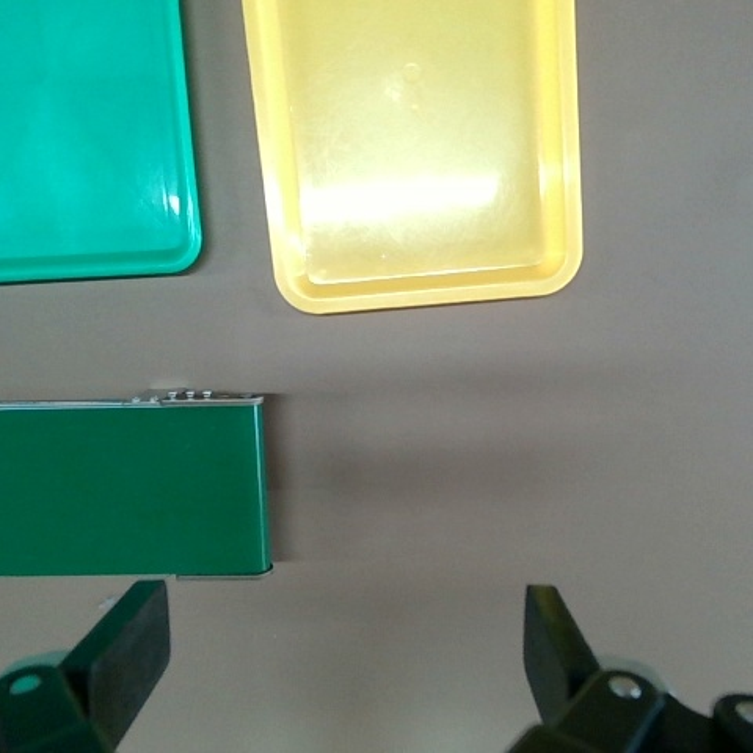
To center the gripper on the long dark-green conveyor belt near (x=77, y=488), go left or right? left
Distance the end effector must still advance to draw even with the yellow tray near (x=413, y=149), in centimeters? 38.9 centimeters
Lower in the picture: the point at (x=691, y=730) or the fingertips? the point at (x=691, y=730)
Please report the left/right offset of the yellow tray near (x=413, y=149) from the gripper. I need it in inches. 1.3 inches right
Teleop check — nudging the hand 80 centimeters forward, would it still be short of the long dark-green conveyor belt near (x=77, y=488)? nope
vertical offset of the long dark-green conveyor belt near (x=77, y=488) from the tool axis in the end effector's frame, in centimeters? 7.3 centimeters down
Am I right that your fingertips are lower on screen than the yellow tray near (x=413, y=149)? yep
